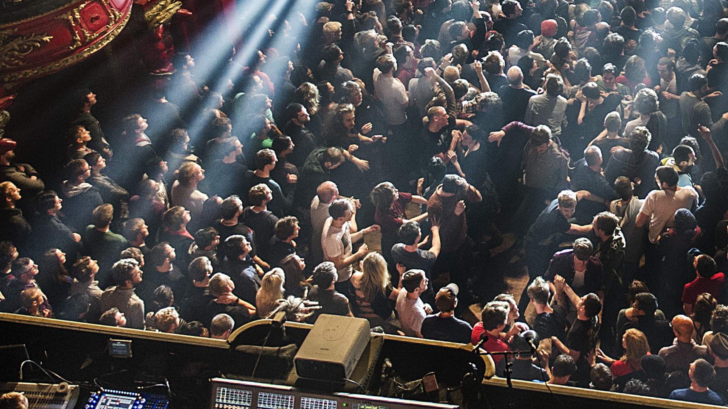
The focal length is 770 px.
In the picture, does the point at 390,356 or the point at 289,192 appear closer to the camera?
the point at 390,356

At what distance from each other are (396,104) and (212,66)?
3497 mm

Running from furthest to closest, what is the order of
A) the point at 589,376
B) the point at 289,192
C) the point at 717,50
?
the point at 717,50 → the point at 289,192 → the point at 589,376

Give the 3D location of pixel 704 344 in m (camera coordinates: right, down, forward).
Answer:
(2.64, 1.08, 5.96)

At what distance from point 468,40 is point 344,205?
505cm

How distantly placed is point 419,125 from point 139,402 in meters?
5.37

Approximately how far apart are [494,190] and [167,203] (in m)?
3.52

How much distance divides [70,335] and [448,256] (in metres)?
3.56

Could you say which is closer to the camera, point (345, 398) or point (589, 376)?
point (345, 398)

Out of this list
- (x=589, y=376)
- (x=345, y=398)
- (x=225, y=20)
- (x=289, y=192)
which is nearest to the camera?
(x=345, y=398)

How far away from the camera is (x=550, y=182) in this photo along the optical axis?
8047 millimetres

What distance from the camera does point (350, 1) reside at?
1275cm

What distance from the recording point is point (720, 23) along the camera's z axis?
36.0 ft

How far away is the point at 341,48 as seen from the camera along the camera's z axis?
38.8 ft

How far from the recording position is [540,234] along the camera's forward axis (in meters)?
7.52

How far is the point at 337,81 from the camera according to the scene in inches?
412

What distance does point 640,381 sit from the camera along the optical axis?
578 cm

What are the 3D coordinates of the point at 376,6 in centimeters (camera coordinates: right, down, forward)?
(21, -331, 1276)

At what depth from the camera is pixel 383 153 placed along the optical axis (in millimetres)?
9510

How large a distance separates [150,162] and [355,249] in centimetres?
268

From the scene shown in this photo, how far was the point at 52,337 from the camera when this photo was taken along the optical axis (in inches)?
228

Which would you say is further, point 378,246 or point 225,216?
point 378,246

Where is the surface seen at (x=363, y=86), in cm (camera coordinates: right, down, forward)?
(-1, -158, 1027)
